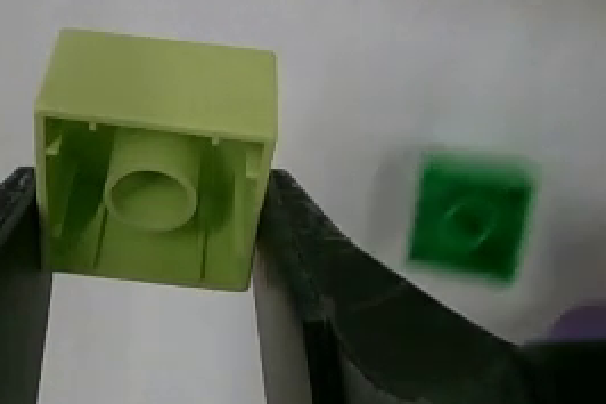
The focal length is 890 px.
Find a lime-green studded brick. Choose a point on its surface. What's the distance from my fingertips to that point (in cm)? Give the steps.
Where the fingertips would meet: at (149, 187), depth ≈ 14.9 cm
Lime-green studded brick: at (156, 128), depth ≈ 11.3 cm
Forward = object depth − fingertip depth = 11.3 − 14.9 = -3.6 cm
Right of the fingertips ≈ 0.2 cm
Down from the fingertips ≈ -1.1 cm
Straight-line distance = √(forward² + right² + down²) = √((-3.6)² + 0.2² + (-1.1)²) = 3.8 cm
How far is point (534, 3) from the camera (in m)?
0.258
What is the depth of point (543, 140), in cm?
26.5
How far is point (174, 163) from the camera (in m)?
0.117
